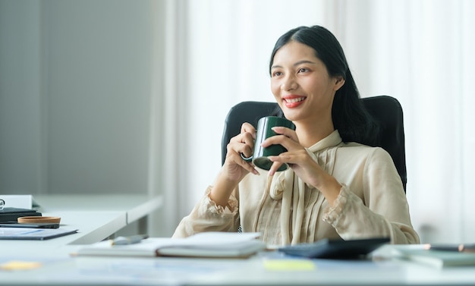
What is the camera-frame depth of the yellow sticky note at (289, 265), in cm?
149.3
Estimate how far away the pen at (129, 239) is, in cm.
166.6
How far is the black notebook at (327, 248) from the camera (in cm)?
153.6
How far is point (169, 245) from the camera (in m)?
1.601
